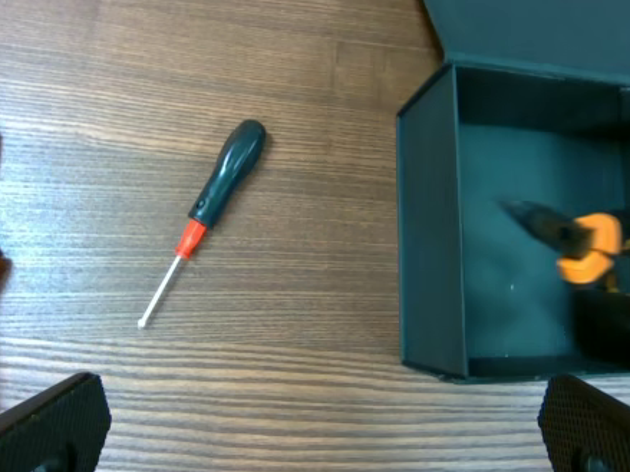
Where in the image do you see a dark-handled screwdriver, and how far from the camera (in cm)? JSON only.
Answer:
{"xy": [208, 207], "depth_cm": 28.8}

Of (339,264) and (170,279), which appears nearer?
(170,279)

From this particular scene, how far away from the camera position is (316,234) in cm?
31.6

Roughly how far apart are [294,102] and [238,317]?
0.152 meters

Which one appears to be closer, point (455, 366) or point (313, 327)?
point (455, 366)

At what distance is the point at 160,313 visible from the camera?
11.41 inches

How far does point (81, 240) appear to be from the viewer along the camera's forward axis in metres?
0.287

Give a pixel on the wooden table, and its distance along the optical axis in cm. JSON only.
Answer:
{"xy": [155, 58], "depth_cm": 31.1}

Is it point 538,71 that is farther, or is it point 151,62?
point 151,62

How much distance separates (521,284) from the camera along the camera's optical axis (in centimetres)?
34.0

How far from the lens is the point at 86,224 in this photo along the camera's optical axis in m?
0.288

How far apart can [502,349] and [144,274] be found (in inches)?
9.85

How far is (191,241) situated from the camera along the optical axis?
0.937 feet

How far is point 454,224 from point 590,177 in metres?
0.184

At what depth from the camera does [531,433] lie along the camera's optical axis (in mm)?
327

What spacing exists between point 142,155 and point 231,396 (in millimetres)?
163

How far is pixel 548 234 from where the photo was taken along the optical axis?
0.226 metres

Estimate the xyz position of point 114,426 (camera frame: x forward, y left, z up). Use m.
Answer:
(0.276, 0.118, -0.112)

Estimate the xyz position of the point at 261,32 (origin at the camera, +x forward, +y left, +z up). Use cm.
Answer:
(32.8, 3.7, 14.4)
